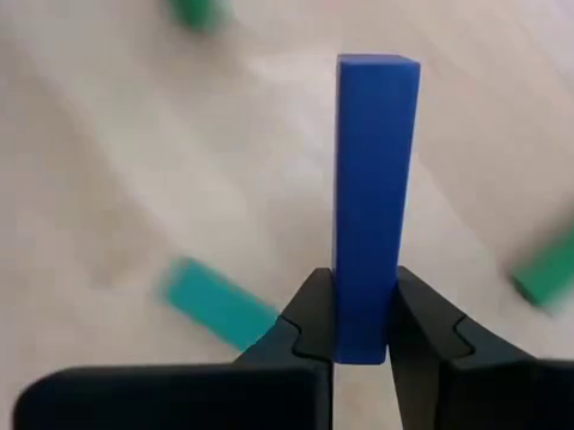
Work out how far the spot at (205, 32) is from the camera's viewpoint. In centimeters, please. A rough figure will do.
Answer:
22 centimeters
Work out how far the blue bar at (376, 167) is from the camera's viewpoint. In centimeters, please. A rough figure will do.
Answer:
8 centimeters
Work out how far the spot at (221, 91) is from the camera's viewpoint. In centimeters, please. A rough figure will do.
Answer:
22 centimeters
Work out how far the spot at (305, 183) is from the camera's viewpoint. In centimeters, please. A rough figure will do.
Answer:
22 centimeters
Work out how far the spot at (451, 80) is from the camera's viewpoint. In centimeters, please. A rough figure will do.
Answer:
21 centimeters
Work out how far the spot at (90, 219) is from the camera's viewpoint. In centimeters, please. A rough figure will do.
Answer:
23 centimeters
